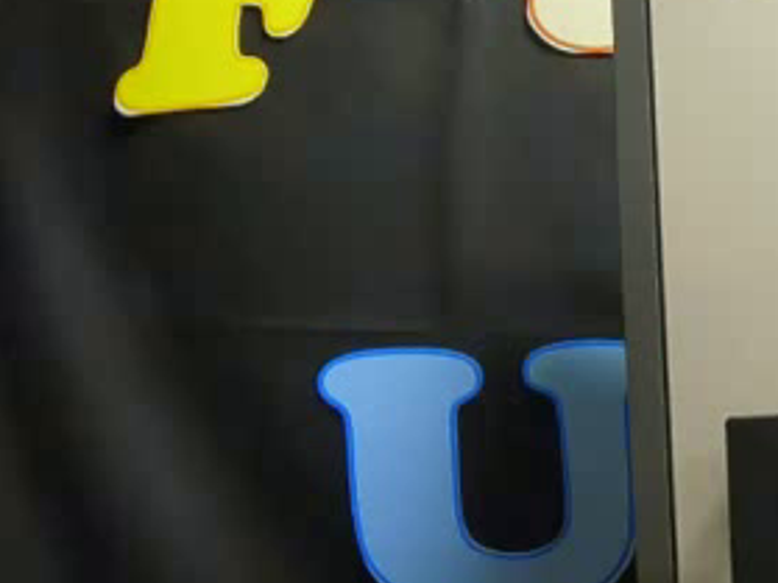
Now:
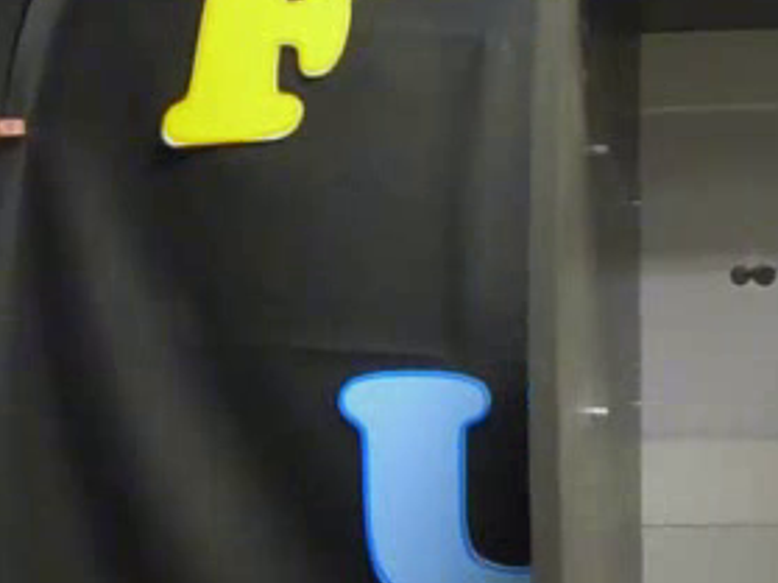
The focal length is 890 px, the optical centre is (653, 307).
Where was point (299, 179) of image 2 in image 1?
[265, 147]
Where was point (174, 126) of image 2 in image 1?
[127, 94]
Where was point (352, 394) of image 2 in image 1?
[333, 376]
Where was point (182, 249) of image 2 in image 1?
[139, 226]
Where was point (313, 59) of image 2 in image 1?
[279, 20]
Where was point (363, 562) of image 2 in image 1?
[352, 555]
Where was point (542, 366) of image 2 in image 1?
[649, 334]
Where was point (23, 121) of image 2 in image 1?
out of view
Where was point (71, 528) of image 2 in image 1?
[29, 534]
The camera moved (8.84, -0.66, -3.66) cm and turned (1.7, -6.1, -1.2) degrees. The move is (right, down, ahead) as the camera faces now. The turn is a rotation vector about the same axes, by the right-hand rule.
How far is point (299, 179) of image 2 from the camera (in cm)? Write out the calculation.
Same point in image 1: (265, 147)
Lens distortion: too large to triangulate
Depth by eye ≈ 89.6 cm
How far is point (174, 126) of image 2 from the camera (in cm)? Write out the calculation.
Same point in image 1: (127, 94)
Lens distortion: too large to triangulate
Depth by eye ≈ 90.4 cm
